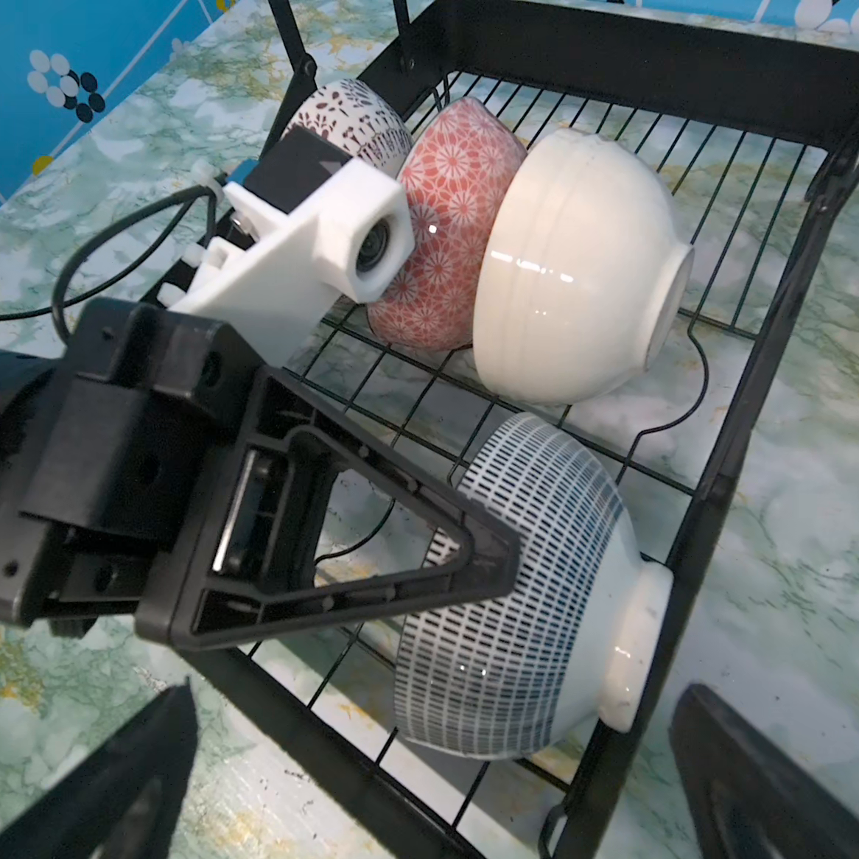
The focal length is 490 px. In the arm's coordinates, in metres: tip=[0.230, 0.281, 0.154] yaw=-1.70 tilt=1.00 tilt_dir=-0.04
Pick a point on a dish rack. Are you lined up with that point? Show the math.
Dish rack: at (743, 112)
Where the gripper would land, going straight down: (446, 722)
Error right in the picture ~ 0.190 m
Error up in the picture ~ 0.318 m
Picture right, in the arm's axes = (cos(yaw), sin(yaw)) = (cos(-1.70), sin(-1.70)) = (-0.129, -0.992)
Picture up, in the arm's axes = (-sin(yaw), cos(yaw)) = (0.992, -0.129)
Move = error right * picture right + error up * picture up = 0.190 * (-0.129, -0.992) + 0.318 * (0.992, -0.129) = (0.291, -0.230) m
Target = tip + move = (0.230, 0.281) + (0.291, -0.230) = (0.521, 0.051) m
Length of the move = sqrt(0.291**2 + (-0.230)**2) = 0.371 m
Lined up (within 0.02 m)? 0.371 >= 0.02, so no
